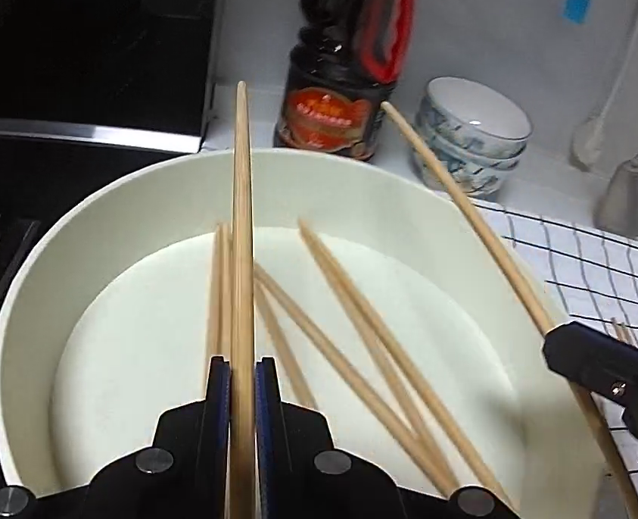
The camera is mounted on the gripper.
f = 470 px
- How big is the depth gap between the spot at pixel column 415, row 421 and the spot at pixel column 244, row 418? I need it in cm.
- Approx. 11.8 centimeters
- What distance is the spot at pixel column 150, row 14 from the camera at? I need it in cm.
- Approx. 33.5 centimeters
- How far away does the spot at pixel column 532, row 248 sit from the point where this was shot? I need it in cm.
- Approx. 42.5 centimeters
